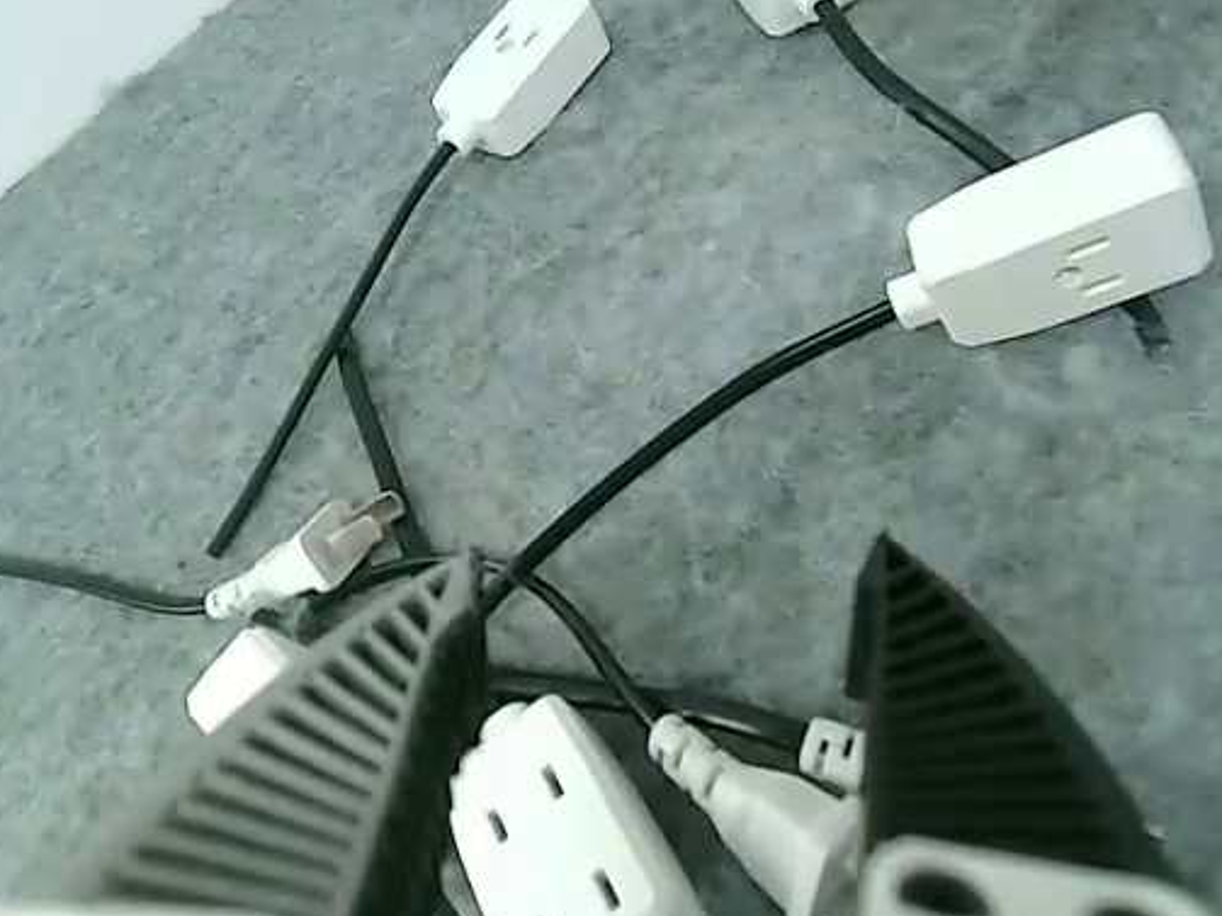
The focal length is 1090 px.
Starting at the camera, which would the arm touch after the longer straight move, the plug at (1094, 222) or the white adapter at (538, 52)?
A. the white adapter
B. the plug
A. the white adapter
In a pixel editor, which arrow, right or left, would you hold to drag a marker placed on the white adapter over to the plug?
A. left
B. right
B. right
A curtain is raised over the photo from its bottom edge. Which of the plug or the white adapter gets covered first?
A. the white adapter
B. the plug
B. the plug
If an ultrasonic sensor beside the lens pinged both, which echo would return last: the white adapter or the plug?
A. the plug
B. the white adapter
B. the white adapter
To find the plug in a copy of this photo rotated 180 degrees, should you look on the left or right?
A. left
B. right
A. left
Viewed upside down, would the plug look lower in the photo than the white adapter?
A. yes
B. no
B. no
